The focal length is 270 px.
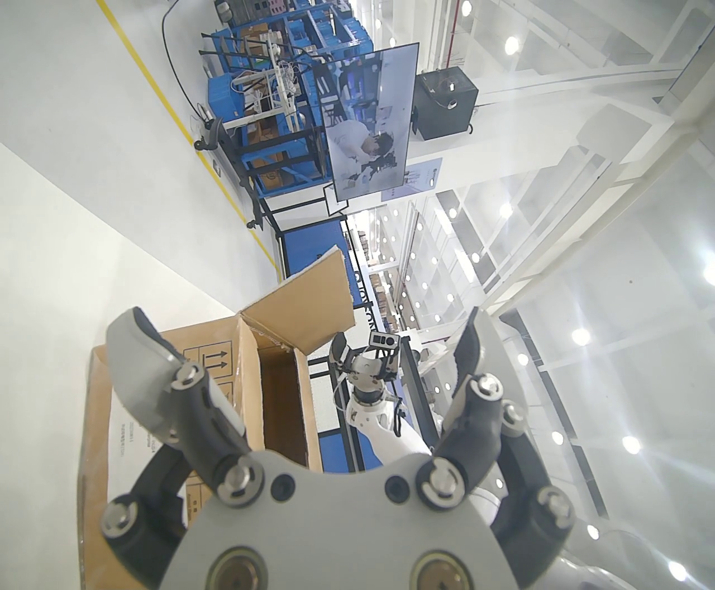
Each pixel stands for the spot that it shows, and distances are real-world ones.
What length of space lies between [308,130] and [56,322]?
275.5 centimetres

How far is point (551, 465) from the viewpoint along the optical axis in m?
4.38

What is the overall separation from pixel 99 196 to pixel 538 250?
209.56 inches

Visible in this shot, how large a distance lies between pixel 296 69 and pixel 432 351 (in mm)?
5348

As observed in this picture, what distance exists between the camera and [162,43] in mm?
1838

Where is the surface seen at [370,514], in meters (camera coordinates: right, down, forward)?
(0.006, 0.044, 0.054)

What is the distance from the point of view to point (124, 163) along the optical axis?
4.047ft

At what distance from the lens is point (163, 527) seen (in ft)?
0.22

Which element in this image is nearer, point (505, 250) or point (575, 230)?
point (575, 230)

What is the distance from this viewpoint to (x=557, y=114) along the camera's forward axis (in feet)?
11.08

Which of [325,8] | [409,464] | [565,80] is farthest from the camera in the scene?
[325,8]

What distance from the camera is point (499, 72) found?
3.78 m

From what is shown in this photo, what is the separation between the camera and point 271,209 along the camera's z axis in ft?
11.93

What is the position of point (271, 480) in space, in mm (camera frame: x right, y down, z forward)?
(-16, 41, 59)

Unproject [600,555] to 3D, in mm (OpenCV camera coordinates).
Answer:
(4017, 3957, 3528)

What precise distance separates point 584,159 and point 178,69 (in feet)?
17.17

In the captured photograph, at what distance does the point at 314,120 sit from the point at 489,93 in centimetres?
258.3

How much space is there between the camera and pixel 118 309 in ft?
1.00

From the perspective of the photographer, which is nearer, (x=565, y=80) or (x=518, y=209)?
(x=565, y=80)

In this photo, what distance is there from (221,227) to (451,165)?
10.345 feet

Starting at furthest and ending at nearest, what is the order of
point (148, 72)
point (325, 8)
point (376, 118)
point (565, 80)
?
point (325, 8), point (565, 80), point (376, 118), point (148, 72)

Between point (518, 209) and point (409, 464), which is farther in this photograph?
point (518, 209)

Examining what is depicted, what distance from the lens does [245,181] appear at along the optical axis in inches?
108.84
